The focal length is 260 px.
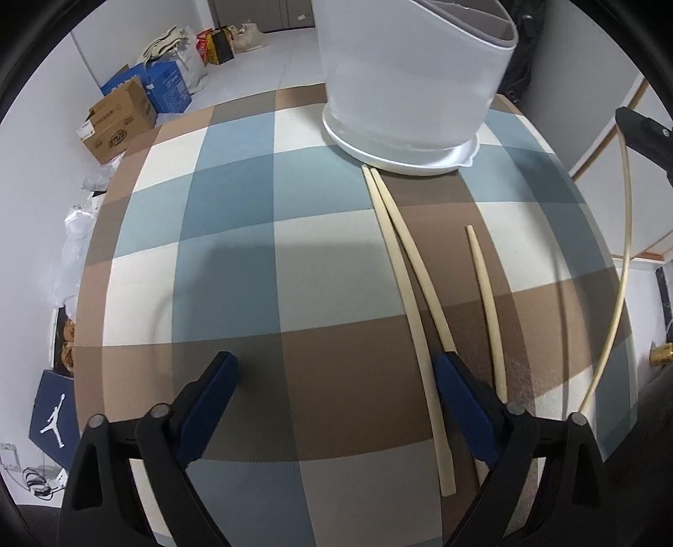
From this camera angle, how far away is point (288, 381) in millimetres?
111

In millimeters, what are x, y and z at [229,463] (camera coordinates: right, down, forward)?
(-51, 86, 96)

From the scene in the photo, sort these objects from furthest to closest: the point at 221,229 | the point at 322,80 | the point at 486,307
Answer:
1. the point at 322,80
2. the point at 221,229
3. the point at 486,307

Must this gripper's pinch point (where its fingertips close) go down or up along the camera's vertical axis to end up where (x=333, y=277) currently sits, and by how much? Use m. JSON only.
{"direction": "up", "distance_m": 0.039}

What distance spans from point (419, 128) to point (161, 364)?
0.186 m

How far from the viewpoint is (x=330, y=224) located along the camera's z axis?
0.457 ft

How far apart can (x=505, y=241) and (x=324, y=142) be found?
0.139m

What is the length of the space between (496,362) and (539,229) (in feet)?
0.340

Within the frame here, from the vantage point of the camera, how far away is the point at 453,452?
0.096 meters

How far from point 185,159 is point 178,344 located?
145mm

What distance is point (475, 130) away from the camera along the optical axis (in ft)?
0.393

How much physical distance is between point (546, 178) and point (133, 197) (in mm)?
348

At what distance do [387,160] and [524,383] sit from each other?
148 mm

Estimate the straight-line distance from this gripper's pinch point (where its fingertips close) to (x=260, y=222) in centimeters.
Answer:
8.4

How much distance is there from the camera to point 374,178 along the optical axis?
0.484 ft

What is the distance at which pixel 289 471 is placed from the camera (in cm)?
9.6

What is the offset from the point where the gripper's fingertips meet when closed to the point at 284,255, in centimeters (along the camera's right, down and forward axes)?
(-2.6, -5.1, 0.3)

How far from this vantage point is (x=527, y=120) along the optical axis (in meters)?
0.185

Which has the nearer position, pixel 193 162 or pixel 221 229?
pixel 221 229

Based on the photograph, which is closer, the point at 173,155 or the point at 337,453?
the point at 337,453

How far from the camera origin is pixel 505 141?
0.551 feet

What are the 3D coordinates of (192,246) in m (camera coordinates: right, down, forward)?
(-0.086, -0.024, 0.136)

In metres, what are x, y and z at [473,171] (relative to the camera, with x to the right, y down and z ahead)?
(0.099, -0.082, 0.153)

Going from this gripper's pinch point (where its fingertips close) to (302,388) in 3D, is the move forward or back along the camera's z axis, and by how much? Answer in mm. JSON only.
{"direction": "back", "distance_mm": 20}

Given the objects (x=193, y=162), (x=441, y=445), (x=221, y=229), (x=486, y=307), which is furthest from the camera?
(x=193, y=162)

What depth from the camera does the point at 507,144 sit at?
16.7 cm

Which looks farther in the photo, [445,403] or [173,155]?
[173,155]
